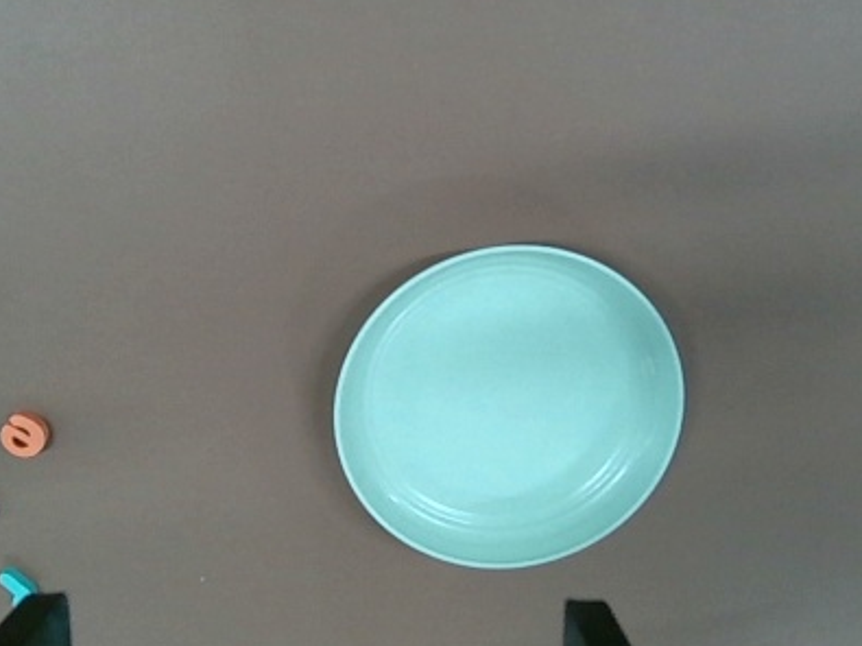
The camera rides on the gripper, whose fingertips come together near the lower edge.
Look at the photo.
**Question:** Could you estimate how far the green plate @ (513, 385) is from the camera? (Unit: cm)
**Answer:** 49.3 cm

**Question:** Side offset from my fingertips to the green plate? (Unit: cm)
**Answer:** Right: 9.2 cm

